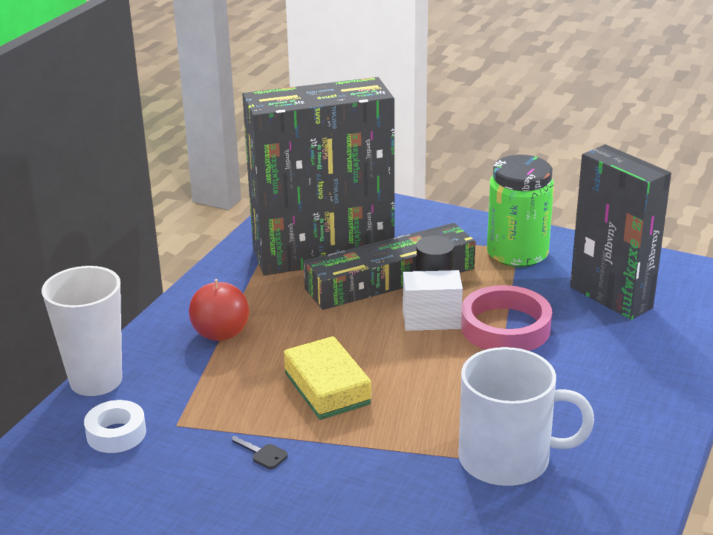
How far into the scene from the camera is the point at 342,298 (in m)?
1.349

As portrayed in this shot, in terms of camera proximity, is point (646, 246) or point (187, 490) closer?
point (187, 490)

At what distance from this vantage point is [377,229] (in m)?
1.419

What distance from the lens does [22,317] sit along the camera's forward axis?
5.148 ft

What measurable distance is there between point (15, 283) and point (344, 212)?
17.82 inches

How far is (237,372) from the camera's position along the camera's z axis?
4.095 feet

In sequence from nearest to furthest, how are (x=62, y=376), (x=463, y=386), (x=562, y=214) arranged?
(x=463, y=386)
(x=62, y=376)
(x=562, y=214)

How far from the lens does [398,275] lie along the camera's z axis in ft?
4.492

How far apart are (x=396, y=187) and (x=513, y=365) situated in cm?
170.8

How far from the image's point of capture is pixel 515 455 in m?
1.076

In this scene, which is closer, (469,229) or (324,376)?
(324,376)

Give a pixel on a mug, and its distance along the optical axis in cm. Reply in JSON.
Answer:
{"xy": [512, 427], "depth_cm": 106.0}

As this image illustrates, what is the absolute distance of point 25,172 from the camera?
151.2cm

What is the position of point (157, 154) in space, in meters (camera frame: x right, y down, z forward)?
(-0.604, -0.343, 3.659)

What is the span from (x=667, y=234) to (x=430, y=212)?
181.2 centimetres

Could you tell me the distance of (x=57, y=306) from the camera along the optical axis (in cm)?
115.4

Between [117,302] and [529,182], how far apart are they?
0.480 metres

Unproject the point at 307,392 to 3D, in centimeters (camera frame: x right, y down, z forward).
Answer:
(-4.8, 12.3, 119.0)
